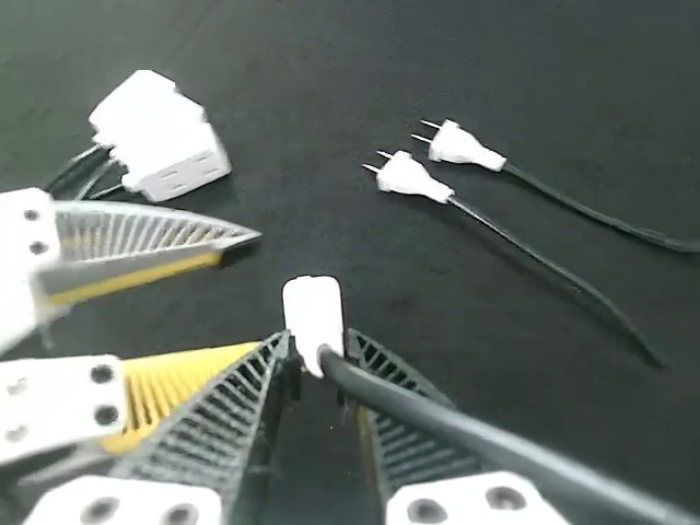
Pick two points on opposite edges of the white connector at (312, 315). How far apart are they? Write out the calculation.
Actual size ≈ 2.6 cm
Endpoints: (309, 276), (319, 377)
Size in pixels = √((319 - 309)² + (377 - 276)²) = 101 px
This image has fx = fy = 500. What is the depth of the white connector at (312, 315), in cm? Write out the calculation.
Depth = focal length · actual size / size in pixels = 500 · 2.6 / 101 = 12.9 cm
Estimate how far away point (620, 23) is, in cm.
31.1
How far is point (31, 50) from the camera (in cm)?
34.5
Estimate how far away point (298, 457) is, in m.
0.22
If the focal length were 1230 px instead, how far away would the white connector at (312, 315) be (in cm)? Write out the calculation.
Depth = focal length · actual size / size in pixels = 1230 · 2.6 / 101 = 31.7 cm
